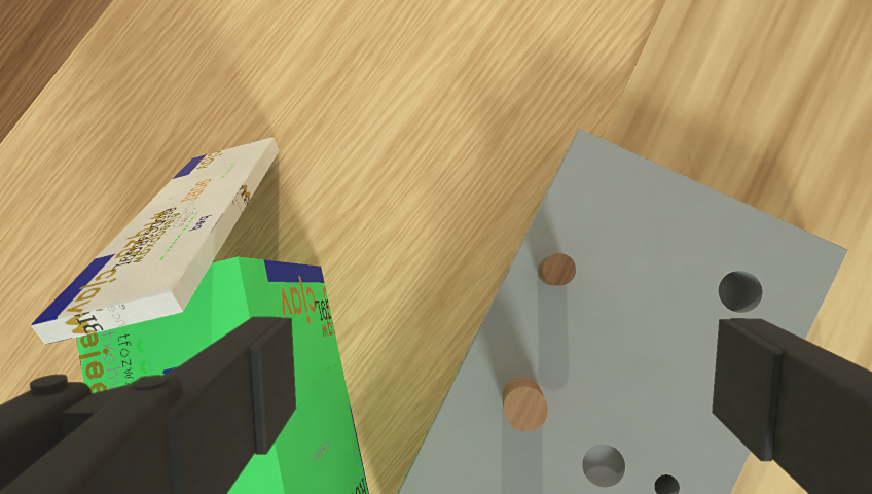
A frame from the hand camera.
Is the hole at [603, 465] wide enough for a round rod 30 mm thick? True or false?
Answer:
false
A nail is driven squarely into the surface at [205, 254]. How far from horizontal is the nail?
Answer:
0 deg
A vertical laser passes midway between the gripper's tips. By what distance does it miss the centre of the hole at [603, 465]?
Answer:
64 mm
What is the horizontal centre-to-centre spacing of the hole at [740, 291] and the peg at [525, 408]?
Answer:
91 mm
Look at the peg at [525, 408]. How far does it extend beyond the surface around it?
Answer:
21 mm
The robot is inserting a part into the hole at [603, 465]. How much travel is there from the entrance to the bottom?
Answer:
6 mm
